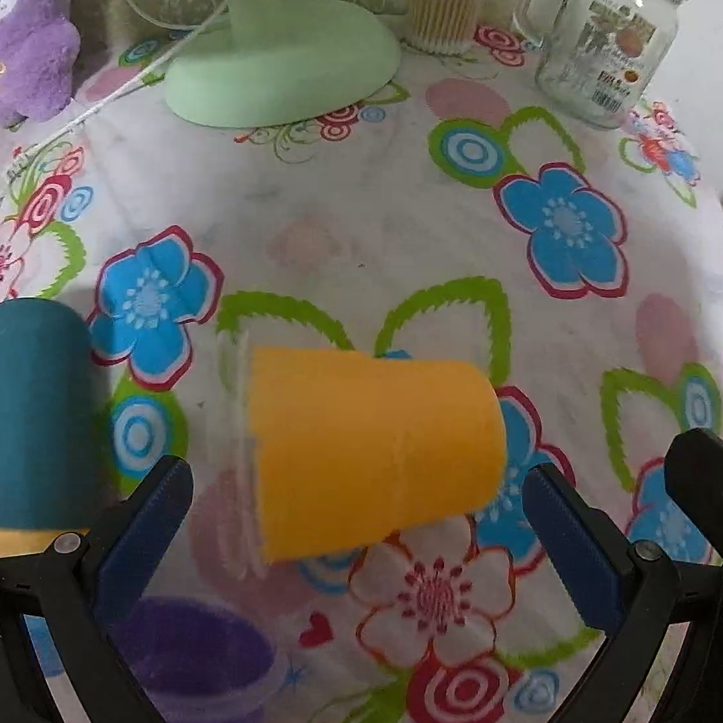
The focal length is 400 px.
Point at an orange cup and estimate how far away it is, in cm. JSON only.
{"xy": [370, 451], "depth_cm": 9.3}
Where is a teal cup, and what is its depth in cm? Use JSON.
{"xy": [27, 411], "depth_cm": 11.0}
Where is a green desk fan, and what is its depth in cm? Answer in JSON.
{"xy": [274, 70], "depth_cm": 20.1}
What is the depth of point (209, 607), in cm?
13.1
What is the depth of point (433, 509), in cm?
10.2
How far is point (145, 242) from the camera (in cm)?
18.3
